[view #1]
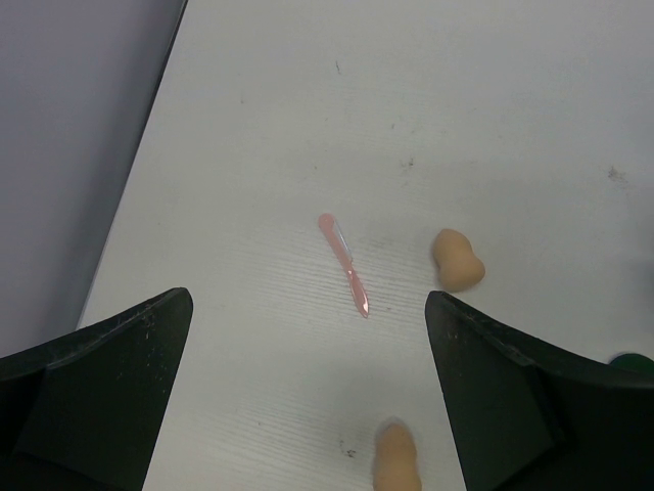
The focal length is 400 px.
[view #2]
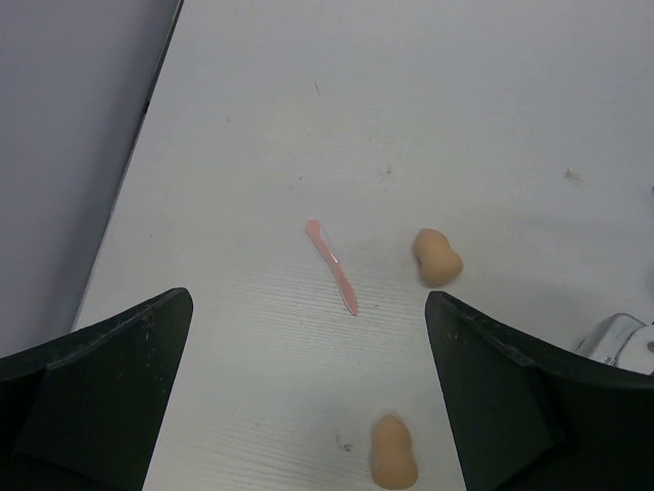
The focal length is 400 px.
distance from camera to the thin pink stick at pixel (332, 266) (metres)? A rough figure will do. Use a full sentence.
From the lens, the thin pink stick at pixel (332, 266) is about 0.40 meters away.

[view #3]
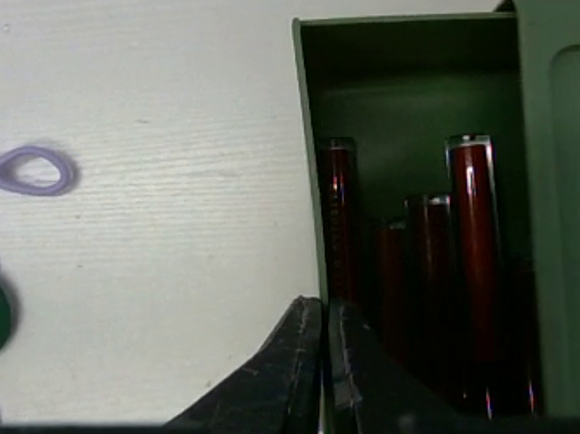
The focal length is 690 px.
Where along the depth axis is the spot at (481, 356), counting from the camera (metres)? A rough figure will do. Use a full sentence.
The spot at (481, 356) has a depth from the camera of 0.18 meters.

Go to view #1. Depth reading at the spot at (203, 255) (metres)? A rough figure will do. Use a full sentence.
The range from the camera to the spot at (203, 255) is 0.39 meters.

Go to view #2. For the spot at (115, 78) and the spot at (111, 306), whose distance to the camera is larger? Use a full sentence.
Between the spot at (115, 78) and the spot at (111, 306), the one lying at greater depth is the spot at (115, 78).

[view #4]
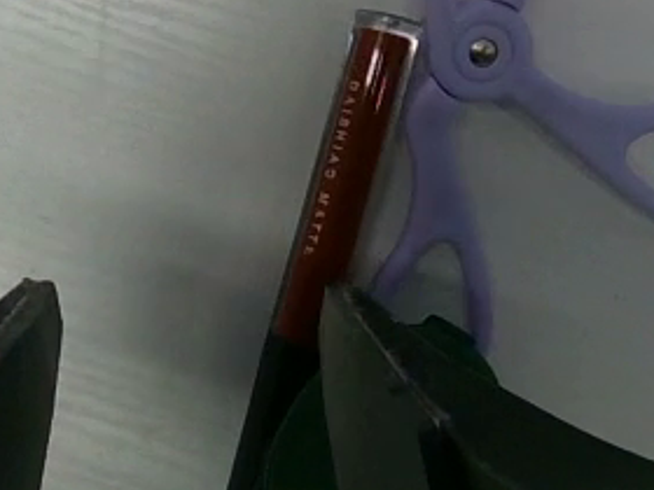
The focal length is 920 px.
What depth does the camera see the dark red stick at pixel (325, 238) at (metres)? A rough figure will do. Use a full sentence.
Looking through the camera, the dark red stick at pixel (325, 238) is about 0.18 meters away.

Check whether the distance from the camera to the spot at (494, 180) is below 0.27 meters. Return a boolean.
true

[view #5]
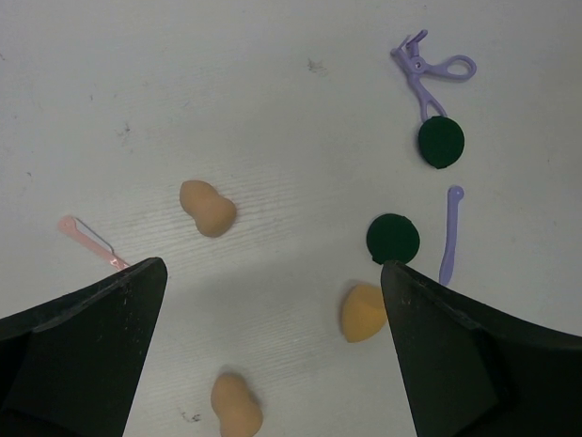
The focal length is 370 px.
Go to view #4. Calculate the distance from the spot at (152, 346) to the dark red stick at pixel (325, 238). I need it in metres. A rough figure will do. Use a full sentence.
The straight-line distance between the spot at (152, 346) and the dark red stick at pixel (325, 238) is 0.04 meters.

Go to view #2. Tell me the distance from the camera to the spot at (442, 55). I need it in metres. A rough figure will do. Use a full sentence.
The camera's distance to the spot at (442, 55) comes out to 0.47 meters.

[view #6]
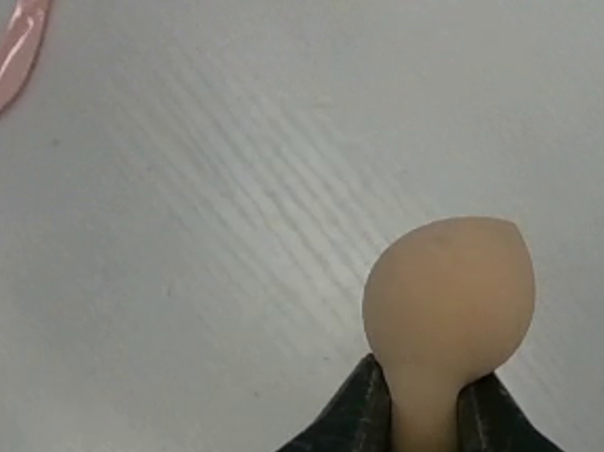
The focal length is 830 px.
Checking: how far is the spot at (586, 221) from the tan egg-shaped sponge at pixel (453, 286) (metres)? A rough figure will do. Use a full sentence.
distance from the spot at (586, 221) to the tan egg-shaped sponge at pixel (453, 286) is roughly 0.14 meters

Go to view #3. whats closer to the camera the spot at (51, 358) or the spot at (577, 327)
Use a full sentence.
Of the spot at (51, 358) and the spot at (577, 327), the one in front from the camera's view is the spot at (577, 327).

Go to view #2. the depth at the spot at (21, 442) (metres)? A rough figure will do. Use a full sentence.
The spot at (21, 442) sits 0.07 meters from the camera.

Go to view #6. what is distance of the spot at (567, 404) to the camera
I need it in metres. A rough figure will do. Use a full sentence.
The camera sees the spot at (567, 404) at a depth of 0.25 meters.

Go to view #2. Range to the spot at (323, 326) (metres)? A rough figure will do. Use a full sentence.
Measured from the camera, the spot at (323, 326) is 0.38 meters away.

